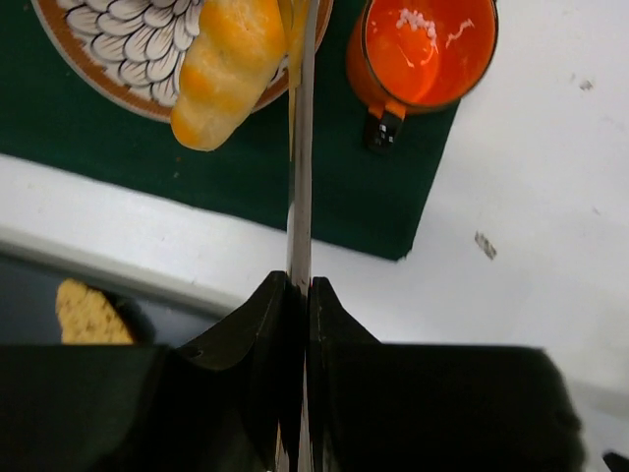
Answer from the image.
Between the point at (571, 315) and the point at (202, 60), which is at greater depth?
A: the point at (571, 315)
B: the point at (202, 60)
A
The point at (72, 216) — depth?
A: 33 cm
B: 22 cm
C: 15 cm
A
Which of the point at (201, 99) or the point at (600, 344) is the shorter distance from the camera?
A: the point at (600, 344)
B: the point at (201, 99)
B
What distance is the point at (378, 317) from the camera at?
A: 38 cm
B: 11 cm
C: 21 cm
A
